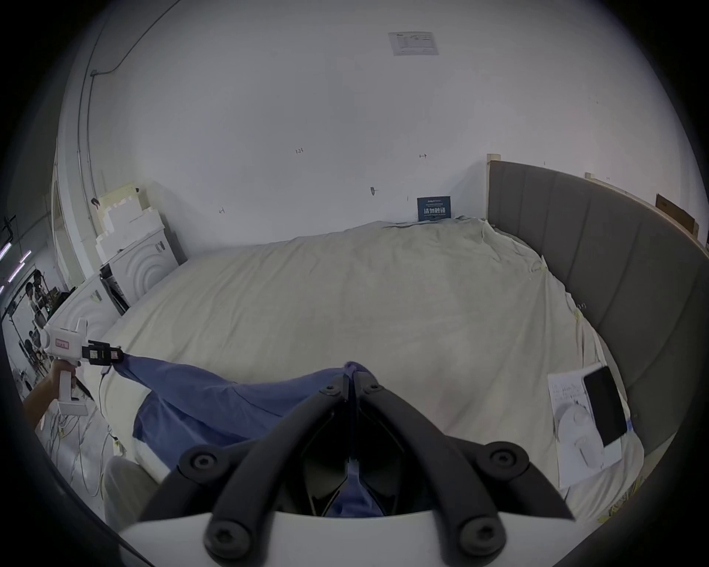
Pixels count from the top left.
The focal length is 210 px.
- Along the viewing direction, how far away is the spot at pixel (406, 221)? In cm, please. Round it. Digits only.
= 108
- Compute the depth of the spot at pixel (530, 199) in camera coordinates. In cm, please. Round it. Digits only.
= 49
- Tell me how far it is between the spot at pixel (528, 350) and the spot at pixel (530, 199). In cm, please. Round it. Digits only.
= 51
- By what amount is the spot at pixel (387, 181) deeper than the spot at pixel (413, 341)? In cm, please. Round it. Digits only.
= 58
- Depth-wise, which is further back, the spot at pixel (429, 212) or the spot at pixel (362, 347)?
= spot at pixel (429, 212)
- The spot at pixel (528, 350): less than 10 cm from camera? Reply YES or NO.
= NO
- Between the spot at pixel (362, 347) and the spot at pixel (413, 341), how far is it? In cm, please. Round it. Digits only.
= 10
- What distance is there between the spot at pixel (406, 221) and the spot at pixel (429, 212)? In cm, please. Round it. Digits only.
= 14
